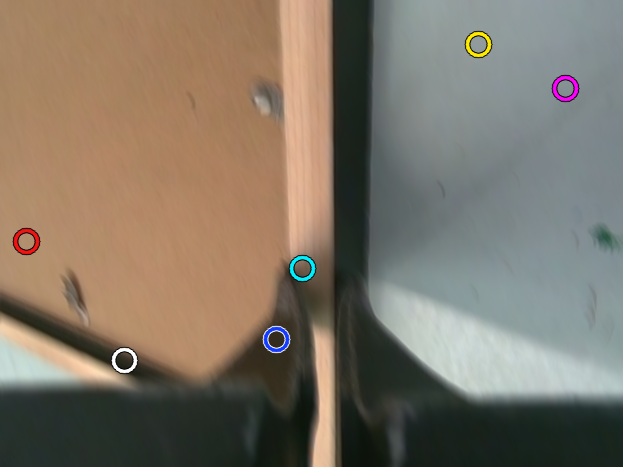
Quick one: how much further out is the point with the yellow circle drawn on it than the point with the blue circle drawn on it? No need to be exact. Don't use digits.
Two centimetres
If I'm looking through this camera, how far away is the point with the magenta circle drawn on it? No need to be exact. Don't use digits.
Eleven centimetres
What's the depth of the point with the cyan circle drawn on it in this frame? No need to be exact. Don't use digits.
Fourteen centimetres
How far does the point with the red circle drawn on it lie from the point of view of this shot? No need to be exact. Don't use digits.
Twenty-six centimetres
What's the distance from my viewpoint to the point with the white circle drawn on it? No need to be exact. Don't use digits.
Twenty-four centimetres
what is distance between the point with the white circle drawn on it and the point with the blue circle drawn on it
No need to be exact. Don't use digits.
Seventeen centimetres
